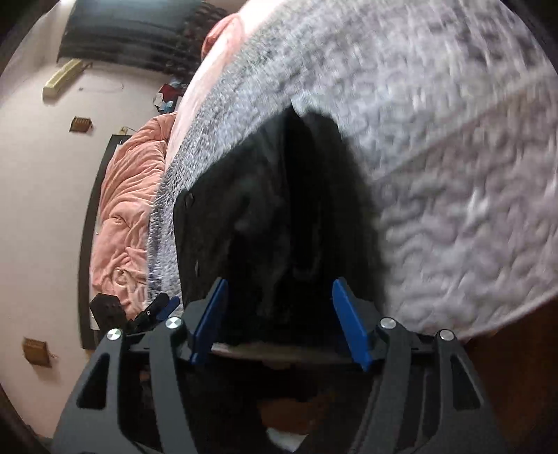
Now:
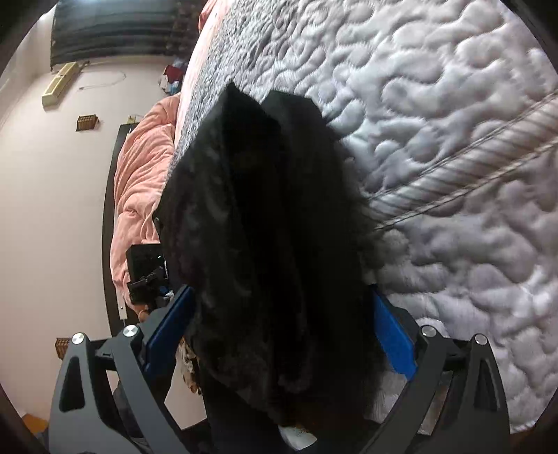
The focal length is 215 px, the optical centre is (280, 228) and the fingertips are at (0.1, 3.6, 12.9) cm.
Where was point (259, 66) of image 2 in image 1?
[288, 92]
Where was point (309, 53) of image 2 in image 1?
[332, 89]
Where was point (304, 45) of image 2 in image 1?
[329, 83]
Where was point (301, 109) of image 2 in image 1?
[326, 127]
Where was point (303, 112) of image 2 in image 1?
[327, 130]
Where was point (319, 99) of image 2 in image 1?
[340, 121]
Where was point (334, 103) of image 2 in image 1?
[351, 125]
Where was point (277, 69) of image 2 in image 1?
[305, 96]
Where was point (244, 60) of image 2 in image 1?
[271, 86]
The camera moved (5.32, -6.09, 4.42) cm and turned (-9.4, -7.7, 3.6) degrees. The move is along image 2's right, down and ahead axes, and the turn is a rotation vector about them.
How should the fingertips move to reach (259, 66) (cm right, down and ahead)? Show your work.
In image 1: (288, 92)
Lens distortion: too large to triangulate
Depth ≈ 18.1 cm
Right of the camera ≈ -2.2 cm
Down from the camera ≈ -17.5 cm
Offset = (right, down, depth) − fingertips = (-2.2, -17.5, 18.1) − (0.1, 3.6, 12.9) = (-2.3, -21.1, 5.2) cm
Is that point where the fingertips would close? no
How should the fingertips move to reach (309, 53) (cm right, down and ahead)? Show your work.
In image 1: (332, 89)
Lens distortion: too large to triangulate
Depth ≈ 12.3 cm
Right of the camera ≈ 2.3 cm
Down from the camera ≈ -13.5 cm
Offset = (right, down, depth) − fingertips = (2.3, -13.5, 12.3) − (0.1, 3.6, 12.9) = (2.2, -17.1, -0.6) cm
Is that point where the fingertips would close? no
